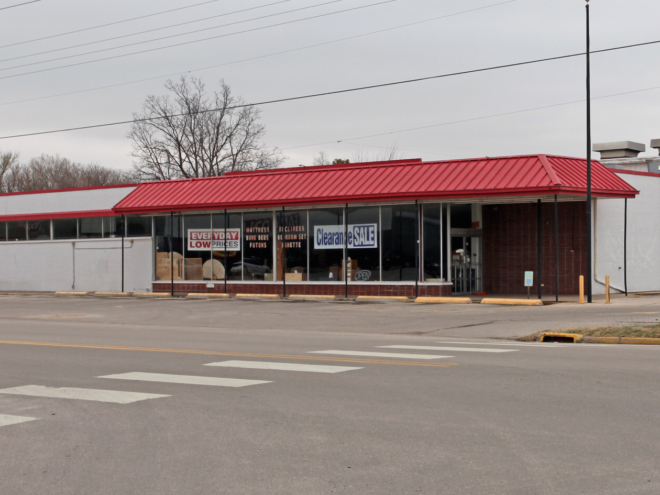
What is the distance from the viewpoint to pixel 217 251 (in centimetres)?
3632

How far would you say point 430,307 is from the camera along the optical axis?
2727cm

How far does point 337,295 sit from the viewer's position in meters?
32.3

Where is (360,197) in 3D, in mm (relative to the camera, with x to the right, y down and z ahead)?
(1085, -1796, 30938)

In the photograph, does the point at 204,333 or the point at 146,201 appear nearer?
the point at 204,333

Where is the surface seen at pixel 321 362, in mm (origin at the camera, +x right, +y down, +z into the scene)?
(-123, 1723, 13077)

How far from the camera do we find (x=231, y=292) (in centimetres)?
3574

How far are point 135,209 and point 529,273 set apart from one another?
1780 cm

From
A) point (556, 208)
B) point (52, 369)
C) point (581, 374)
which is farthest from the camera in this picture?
point (556, 208)

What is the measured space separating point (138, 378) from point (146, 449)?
430cm

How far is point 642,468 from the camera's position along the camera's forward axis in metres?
6.22

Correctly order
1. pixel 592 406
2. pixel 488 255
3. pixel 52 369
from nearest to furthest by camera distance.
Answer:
pixel 592 406 < pixel 52 369 < pixel 488 255

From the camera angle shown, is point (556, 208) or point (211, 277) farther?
point (211, 277)

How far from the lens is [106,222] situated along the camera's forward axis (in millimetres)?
40382

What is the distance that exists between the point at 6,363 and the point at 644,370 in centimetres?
957

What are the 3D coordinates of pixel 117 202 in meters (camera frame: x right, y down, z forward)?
(-9.52, -2.03, 39.95)

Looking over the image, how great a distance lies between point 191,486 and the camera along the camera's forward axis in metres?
6.31

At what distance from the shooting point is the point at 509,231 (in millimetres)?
32080

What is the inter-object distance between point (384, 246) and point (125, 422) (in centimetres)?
2295

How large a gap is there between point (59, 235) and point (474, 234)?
20779mm

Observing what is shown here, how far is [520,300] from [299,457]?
21.7 metres

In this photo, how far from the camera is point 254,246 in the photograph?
115 ft

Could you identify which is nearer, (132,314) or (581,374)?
(581,374)
